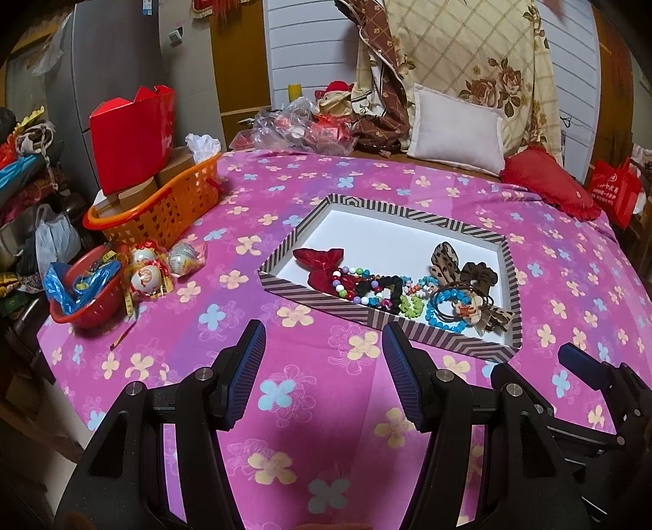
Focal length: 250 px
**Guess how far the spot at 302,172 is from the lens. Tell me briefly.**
Depth: 65.5 centimetres.

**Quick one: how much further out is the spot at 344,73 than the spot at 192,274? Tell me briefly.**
That's about 54.5 centimetres.

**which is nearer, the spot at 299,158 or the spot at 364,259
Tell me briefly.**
The closer one is the spot at 364,259.

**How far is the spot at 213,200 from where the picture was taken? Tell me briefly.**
That's 52.5 centimetres.

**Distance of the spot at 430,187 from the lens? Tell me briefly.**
Looks like 55.8 centimetres.

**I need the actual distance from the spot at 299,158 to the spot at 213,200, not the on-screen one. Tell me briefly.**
I get 35.1 centimetres.

